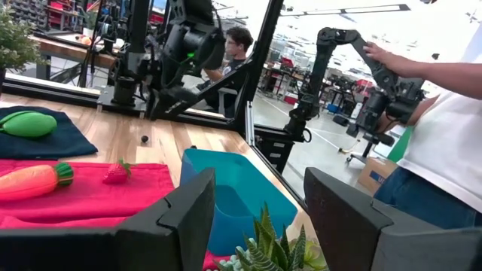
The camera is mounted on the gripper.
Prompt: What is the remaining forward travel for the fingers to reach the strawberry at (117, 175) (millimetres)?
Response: Around 246 millimetres.

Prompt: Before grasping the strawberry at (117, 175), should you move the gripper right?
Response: No.

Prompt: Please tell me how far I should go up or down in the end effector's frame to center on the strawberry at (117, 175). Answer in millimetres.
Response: Down: 134 millimetres.

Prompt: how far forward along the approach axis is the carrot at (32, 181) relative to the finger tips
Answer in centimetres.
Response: Around 16.9 centimetres.

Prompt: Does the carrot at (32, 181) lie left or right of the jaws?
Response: Left.

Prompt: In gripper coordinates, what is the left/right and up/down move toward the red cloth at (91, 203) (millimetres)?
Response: Left: 215 millimetres; down: 140 millimetres.

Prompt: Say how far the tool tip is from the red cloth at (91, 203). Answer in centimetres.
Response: Around 31.3 centimetres.

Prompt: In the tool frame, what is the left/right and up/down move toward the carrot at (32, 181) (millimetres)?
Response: Left: 274 millimetres; down: 99 millimetres.

